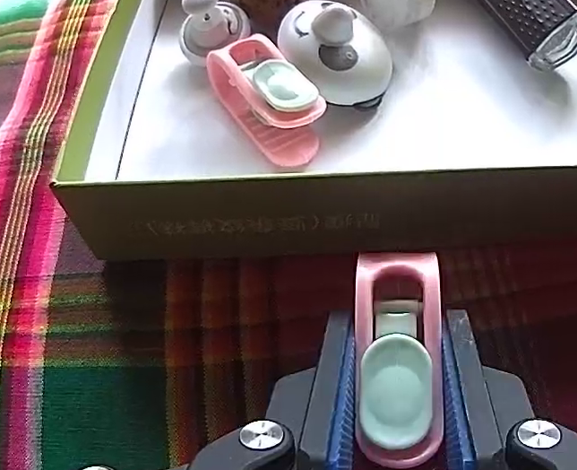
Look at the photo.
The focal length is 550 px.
Q: Guess how far the spot at pixel (383, 215) is from the lens. No need to be exact. Spell it out.
A: thirteen centimetres
Q: The spot at pixel (247, 456) and the spot at pixel (247, 329): which one is nearer to the camera?
A: the spot at pixel (247, 456)
Q: Could you estimate how far the spot at pixel (516, 412) is from the camera? No need to be exact. Spell it out.
A: eight centimetres
Q: closer one? the spot at pixel (427, 12) / the spot at pixel (319, 246)
A: the spot at pixel (319, 246)
Q: Is distance camera to the spot at pixel (124, 145) smaller than 7.5 centimetres? (yes/no)
A: no
Q: Kindly provide the distance between the spot at pixel (319, 246) and the spot at pixel (383, 215). No need to be exact. Spell it out.
A: two centimetres
Q: Roughly how far is the spot at pixel (247, 329) from the spot at pixel (247, 456) in the actual scene? No need to be exact. Spell it out.
A: six centimetres
